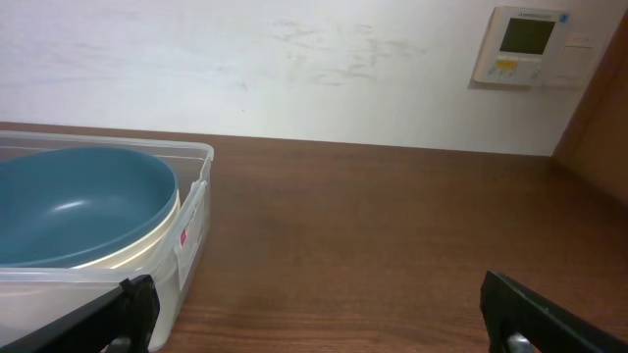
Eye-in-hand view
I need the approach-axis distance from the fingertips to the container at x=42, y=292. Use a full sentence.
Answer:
Depth-wise, along the approach, the container at x=42, y=292 lies in front of the fingers by 72 mm.
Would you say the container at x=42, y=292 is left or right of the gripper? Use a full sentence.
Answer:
Compared with the jaws, the container at x=42, y=292 is off to the left.
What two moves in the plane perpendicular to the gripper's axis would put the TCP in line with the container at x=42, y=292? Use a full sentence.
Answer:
To line the gripper up with the container at x=42, y=292 in its own frame, it should move 164 mm to the left and 74 mm down.
